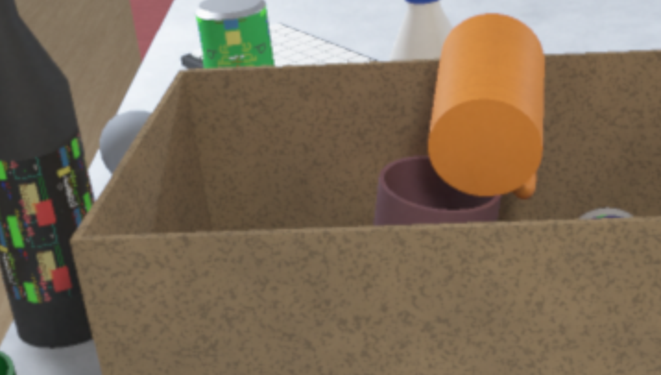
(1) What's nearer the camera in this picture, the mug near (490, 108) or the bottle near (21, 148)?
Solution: The mug.
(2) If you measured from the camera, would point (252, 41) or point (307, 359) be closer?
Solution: Point (307, 359).
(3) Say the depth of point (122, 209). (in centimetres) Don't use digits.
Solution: Ninety centimetres.
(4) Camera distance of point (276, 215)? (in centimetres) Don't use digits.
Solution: One hundred nine centimetres.
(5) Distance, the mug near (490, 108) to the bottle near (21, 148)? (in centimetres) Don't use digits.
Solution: Thirty-three centimetres.
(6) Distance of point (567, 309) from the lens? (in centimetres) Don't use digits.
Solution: Eighty centimetres.
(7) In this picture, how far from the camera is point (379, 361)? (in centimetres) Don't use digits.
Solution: Eighty-three centimetres.
